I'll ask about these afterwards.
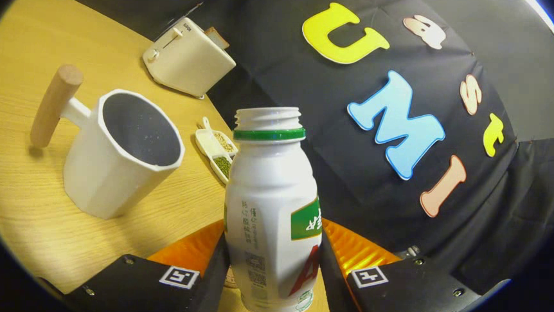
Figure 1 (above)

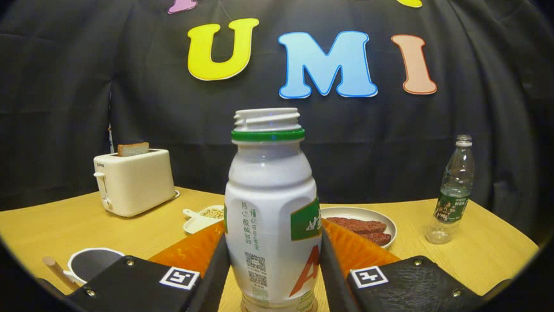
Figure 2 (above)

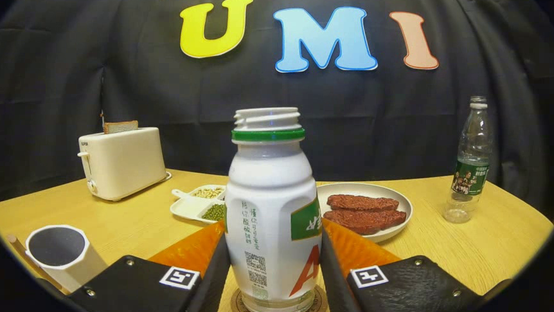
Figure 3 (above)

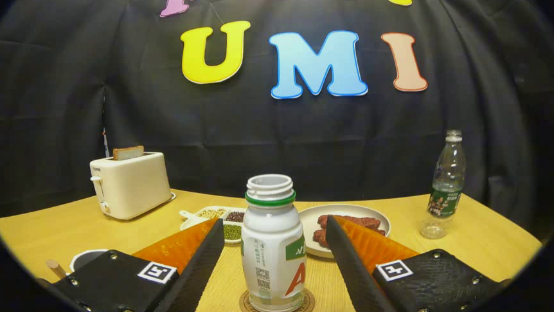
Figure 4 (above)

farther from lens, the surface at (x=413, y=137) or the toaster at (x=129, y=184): The surface at (x=413, y=137).
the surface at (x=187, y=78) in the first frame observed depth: 41.7 centimetres.
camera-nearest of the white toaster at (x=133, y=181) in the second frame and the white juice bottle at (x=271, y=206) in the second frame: The white juice bottle.
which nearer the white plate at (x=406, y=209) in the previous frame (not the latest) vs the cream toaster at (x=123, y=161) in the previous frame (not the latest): The white plate.
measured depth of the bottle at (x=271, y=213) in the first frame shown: 9.0 centimetres.
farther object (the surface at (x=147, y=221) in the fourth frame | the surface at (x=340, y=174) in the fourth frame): The surface at (x=340, y=174) in the fourth frame.
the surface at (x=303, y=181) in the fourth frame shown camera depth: 63.6 centimetres.
